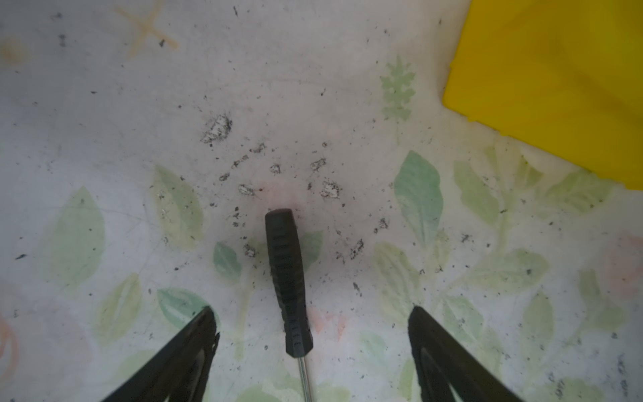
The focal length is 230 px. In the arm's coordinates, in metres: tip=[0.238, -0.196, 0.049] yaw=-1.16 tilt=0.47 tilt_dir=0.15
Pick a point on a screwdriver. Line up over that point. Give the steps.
Screwdriver: pixel (287, 277)
Where the gripper would land: (306, 298)
Error right in the image ≈ -0.009 m
Error up in the image ≈ 0.012 m
Image right, in the arm's axes = (cos(yaw), sin(yaw)) = (cos(-1.16), sin(-1.16)) = (0.399, -0.917)
Image up, in the arm's axes = (-sin(yaw), cos(yaw)) = (0.917, 0.399)
Move = error right × image right + error up × image up = -0.009 × (0.399, -0.917) + 0.012 × (0.917, 0.399) = (0.007, 0.013) m
Target = tip + move = (0.238, -0.196) + (0.007, 0.013) = (0.245, -0.183) m
Distance to move = √(0.007² + 0.013²) = 0.015 m
Lined up before the move (within 0.02 m)? 0.015 < 0.02, so yes
